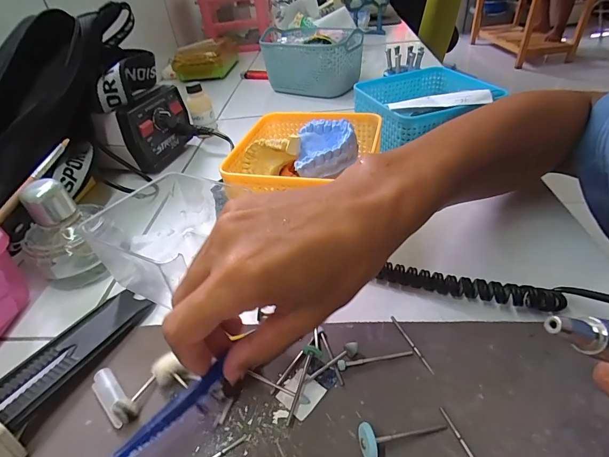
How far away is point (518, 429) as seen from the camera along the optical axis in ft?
0.591

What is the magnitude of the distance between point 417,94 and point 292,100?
229 mm

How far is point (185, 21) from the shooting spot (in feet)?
3.031

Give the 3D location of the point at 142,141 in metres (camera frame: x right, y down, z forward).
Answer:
(-0.192, -0.103, 0.408)

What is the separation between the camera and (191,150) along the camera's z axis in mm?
488

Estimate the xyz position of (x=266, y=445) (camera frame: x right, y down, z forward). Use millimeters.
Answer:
(-20, 117, 186)

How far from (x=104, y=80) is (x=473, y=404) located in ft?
1.442

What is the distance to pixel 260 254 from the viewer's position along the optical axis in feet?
0.504

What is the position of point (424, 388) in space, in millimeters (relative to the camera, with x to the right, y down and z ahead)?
(69, 93, 200)

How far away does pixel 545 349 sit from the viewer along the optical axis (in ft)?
0.695

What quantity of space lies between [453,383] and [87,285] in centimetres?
29.1

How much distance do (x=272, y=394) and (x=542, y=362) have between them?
16.3 centimetres

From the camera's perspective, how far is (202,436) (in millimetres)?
193

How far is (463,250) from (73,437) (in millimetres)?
303

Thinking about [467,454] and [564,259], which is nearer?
[467,454]

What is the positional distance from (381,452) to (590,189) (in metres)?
0.258

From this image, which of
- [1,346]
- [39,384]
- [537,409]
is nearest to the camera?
[537,409]

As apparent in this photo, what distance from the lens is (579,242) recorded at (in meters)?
0.285

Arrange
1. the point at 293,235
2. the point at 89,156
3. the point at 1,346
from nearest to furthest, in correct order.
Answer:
the point at 293,235 < the point at 1,346 < the point at 89,156

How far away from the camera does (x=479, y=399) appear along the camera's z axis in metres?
0.194

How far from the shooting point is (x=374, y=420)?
0.190 meters

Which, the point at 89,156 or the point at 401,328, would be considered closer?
the point at 401,328
